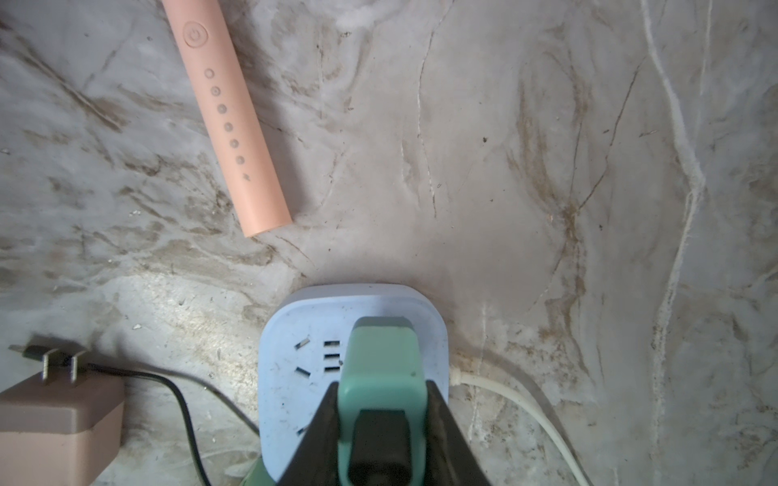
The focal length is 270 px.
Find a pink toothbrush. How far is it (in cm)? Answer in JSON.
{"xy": [227, 118], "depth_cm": 12.8}
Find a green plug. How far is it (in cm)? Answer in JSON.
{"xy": [378, 337], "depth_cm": 9.9}
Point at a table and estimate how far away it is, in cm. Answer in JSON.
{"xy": [505, 169], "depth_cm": 17.0}
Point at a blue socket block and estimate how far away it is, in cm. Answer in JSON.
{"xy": [291, 337], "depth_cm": 13.2}
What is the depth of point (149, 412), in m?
0.155
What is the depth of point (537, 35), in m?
0.166
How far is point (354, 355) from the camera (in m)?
0.087
